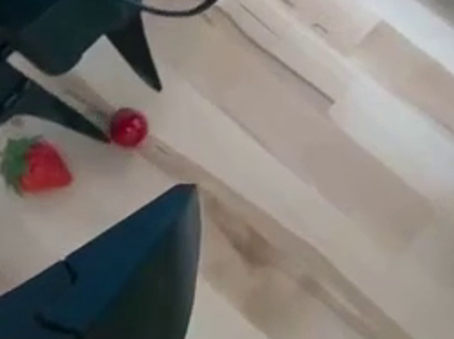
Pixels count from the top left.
<question>Could you tell me the width of the red strawberry at 33,166? [m] A rough figure will do.</question>
<answer>about 0.04 m</answer>
<question>The red strawberry at 33,166 is how far from the red cherry at 127,120? [m] A rough figure will do.</question>
<answer>about 0.06 m</answer>
